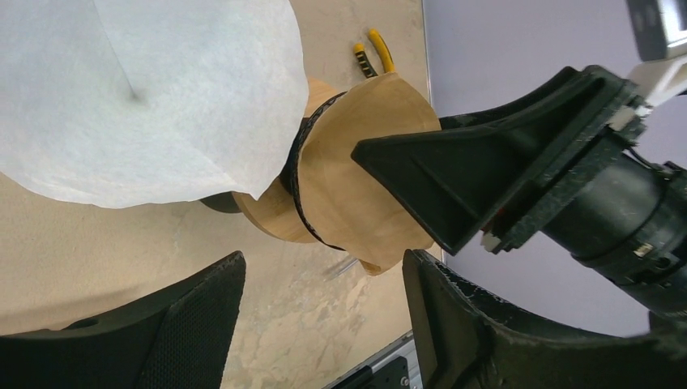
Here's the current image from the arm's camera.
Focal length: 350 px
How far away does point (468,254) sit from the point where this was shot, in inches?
25.7 inches
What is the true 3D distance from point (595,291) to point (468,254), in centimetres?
20.3 centimetres
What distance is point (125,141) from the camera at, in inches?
5.7 inches
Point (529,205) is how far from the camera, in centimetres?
15.6 centimetres
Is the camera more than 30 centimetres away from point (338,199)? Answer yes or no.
No
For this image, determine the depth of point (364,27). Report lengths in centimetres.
48.6 centimetres
